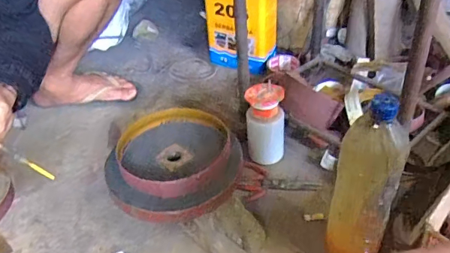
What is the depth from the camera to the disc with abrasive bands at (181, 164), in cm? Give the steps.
Edge pixels: (103, 166), (242, 166)
Actual size across the line of sight ≈ 23.3 cm
Size in the image = 242 - 103 = 139 px
Focal length ≈ 430 px
Depth = focal length · actual size / size in the image = 430 · 23.3 / 139 = 72.1 cm
